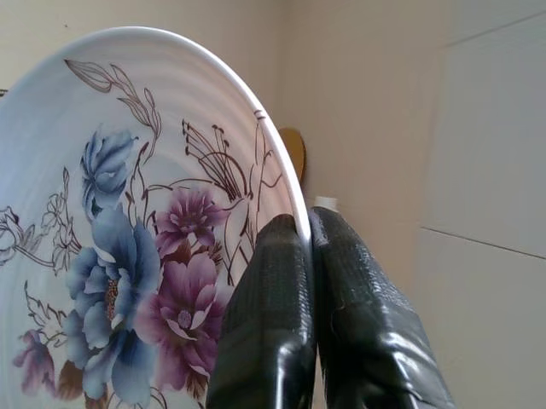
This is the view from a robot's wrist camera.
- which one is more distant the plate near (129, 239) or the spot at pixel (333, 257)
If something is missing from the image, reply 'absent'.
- Given the plate near (129, 239) and the spot at pixel (333, 257), the farther one from the lens is the plate near (129, 239).
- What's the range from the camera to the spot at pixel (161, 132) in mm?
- In this image, the depth of the spot at pixel (161, 132) is roughly 143 millimetres.
